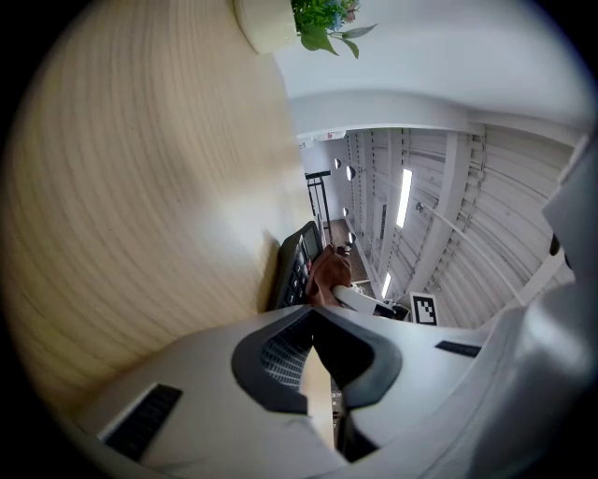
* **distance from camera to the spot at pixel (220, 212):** 3.0 in
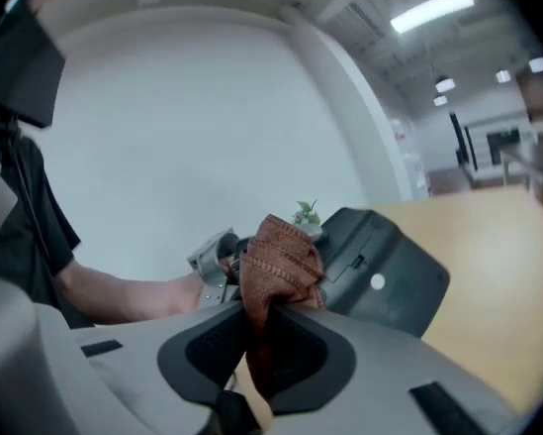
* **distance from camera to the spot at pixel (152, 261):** 18.2 in
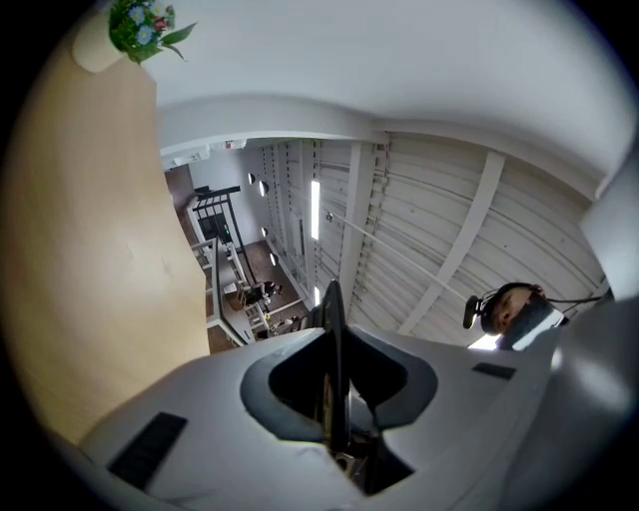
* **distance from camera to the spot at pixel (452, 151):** 44.4 in
